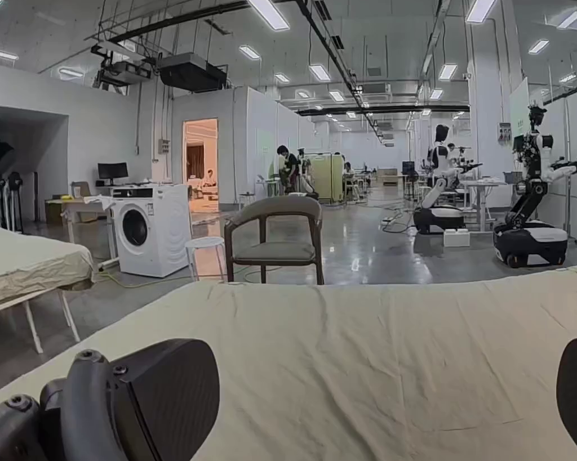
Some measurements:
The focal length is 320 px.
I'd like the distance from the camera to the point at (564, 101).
The picture puts the point at (564, 101) at a depth of 2.50 m.
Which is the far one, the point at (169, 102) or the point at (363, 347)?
In this photo, of the point at (169, 102) and the point at (363, 347), the more distant one is the point at (169, 102).
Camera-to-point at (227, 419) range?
Along the camera's viewing axis, the point at (227, 419) is 0.58 m out.
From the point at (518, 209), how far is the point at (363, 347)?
Going straight from the point at (518, 209) to the point at (363, 347) covers 2.56 m.
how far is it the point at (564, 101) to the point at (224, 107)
The straight-line distance between the point at (564, 101) and the point at (224, 107) is 7.24 m.
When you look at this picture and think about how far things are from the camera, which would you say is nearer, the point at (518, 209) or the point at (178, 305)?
Between the point at (518, 209) and the point at (178, 305), the one closer to the camera is the point at (178, 305).
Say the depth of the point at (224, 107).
The picture puts the point at (224, 107) at a depth of 7.65 m.
